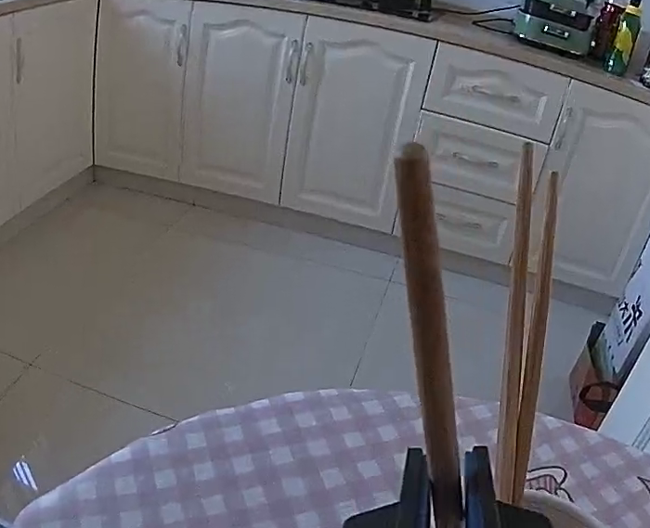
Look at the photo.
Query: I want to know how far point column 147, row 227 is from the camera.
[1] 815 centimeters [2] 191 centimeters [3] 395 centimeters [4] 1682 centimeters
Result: 2
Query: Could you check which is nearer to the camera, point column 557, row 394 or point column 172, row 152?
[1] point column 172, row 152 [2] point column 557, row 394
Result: 2
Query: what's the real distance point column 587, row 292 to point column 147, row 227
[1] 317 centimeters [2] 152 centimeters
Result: 2
